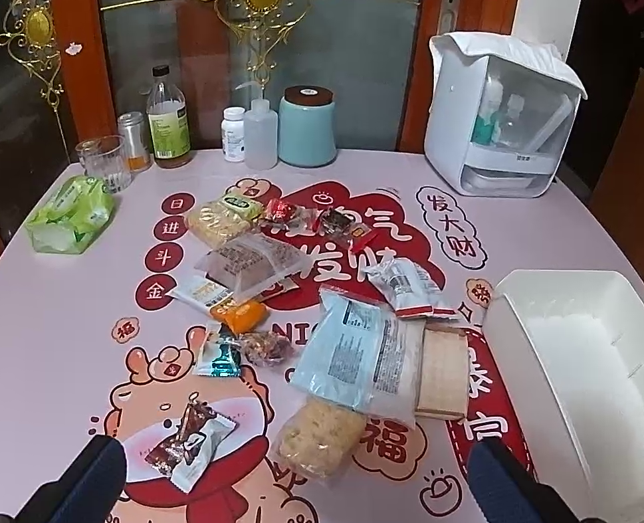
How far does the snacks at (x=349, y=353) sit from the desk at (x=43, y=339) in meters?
0.376 m.
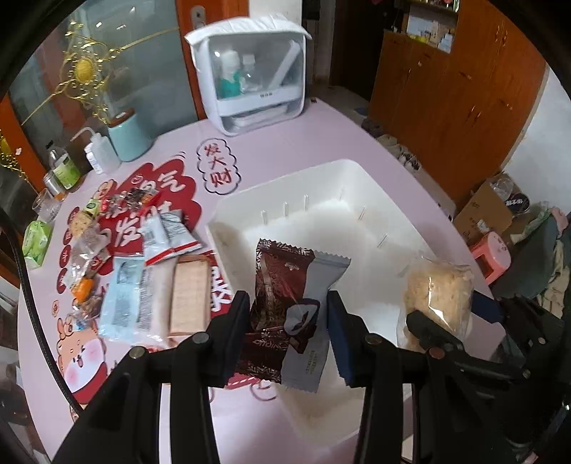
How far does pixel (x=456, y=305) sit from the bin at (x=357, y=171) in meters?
0.258 m.
